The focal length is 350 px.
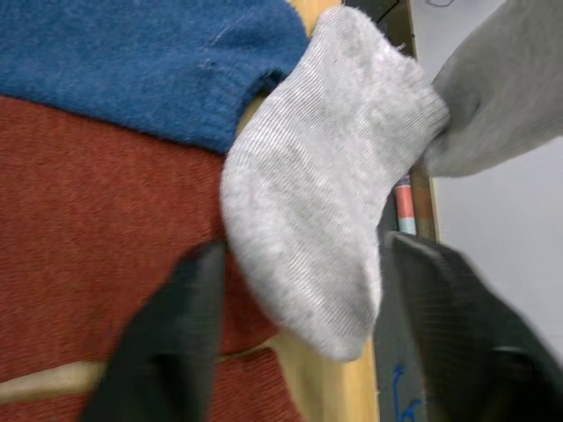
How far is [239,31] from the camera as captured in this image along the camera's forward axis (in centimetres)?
14.5

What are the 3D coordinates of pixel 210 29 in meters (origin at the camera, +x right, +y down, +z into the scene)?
(-0.030, -0.073, 0.140)

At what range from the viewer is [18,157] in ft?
0.321

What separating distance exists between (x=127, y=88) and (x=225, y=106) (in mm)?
34

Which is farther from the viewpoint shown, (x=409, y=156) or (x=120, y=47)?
(x=409, y=156)

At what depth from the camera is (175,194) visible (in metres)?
0.116

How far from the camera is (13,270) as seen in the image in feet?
0.299

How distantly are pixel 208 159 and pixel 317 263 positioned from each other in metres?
0.053

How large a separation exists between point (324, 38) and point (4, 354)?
0.162m

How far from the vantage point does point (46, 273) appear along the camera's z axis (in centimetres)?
9.5

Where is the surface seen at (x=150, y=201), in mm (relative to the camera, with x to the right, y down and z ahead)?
(-43, -2, 112)

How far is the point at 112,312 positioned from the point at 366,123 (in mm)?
133

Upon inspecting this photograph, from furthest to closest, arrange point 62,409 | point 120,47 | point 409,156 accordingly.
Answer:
point 409,156 > point 120,47 > point 62,409

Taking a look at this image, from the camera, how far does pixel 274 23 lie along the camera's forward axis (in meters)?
0.154

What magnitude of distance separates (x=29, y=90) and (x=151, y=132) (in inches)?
1.47

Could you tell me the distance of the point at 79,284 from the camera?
99mm

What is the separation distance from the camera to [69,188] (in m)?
0.102

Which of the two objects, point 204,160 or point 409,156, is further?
point 409,156

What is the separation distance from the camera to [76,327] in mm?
98

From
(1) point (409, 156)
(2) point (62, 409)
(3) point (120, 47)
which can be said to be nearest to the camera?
(2) point (62, 409)

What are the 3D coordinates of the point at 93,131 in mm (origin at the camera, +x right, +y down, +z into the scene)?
(-62, -25, 110)

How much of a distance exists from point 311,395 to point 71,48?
15.3 centimetres
